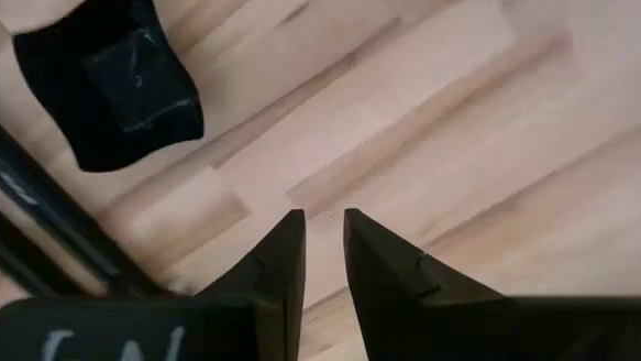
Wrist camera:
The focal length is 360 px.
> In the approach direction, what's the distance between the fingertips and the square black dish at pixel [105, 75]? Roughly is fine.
0.12 meters
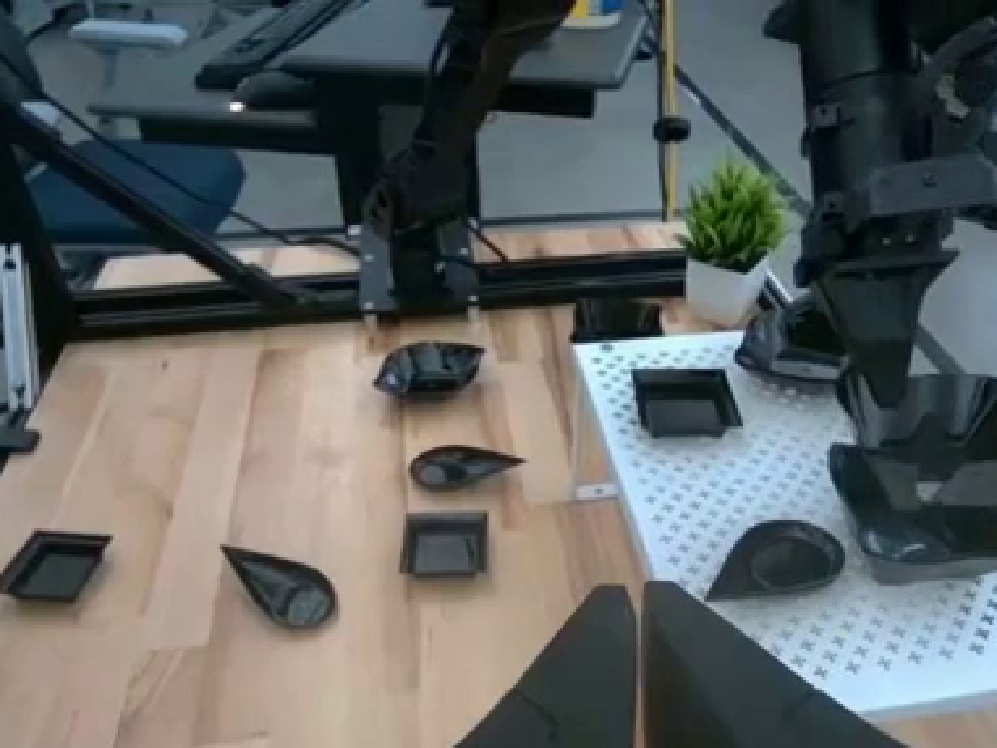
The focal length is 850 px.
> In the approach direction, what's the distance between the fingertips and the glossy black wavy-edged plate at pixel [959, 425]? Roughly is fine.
0.29 meters
